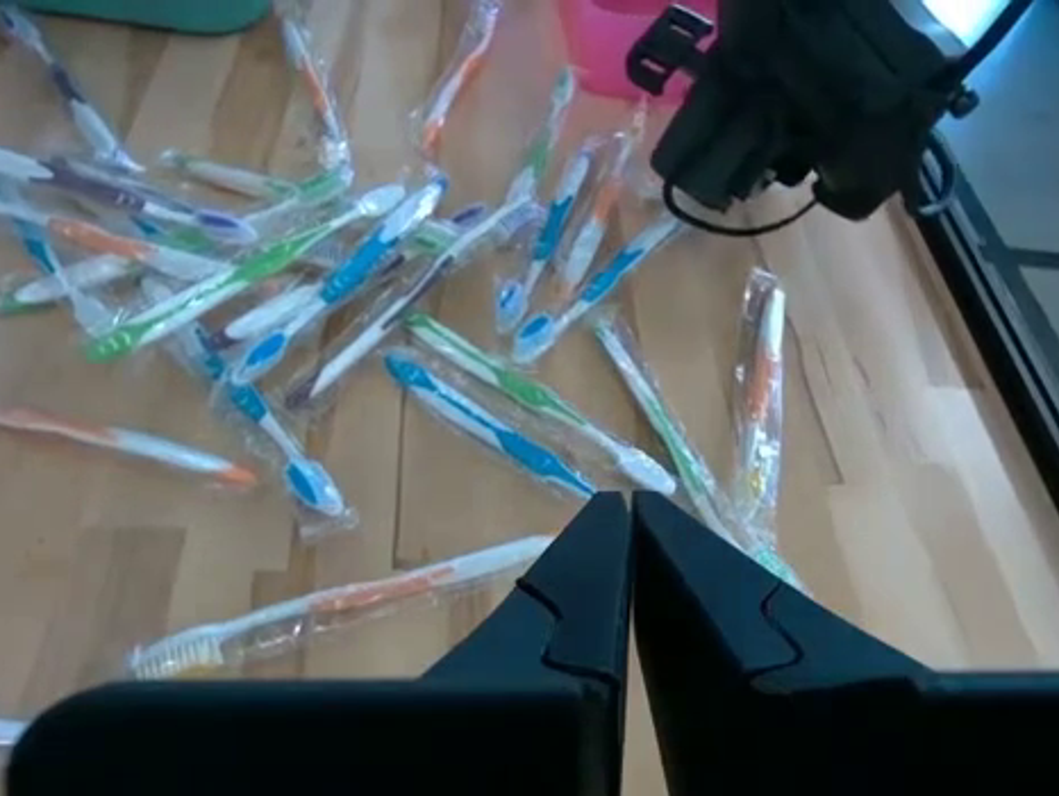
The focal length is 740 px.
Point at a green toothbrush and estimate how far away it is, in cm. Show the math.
Location: (432, 333)
Edge pixels: (412, 316), (674, 489)
Span in pixels = √((674 − 412)² + (489 − 316)²) = 314 px
Physical span ≈ 16.4 cm
Distance = focal length × physical span / span in pixels = 740 × 16.4 / 314 = 38.6 cm
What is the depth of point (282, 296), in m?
0.370
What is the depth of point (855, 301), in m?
0.477
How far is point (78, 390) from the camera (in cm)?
34.3
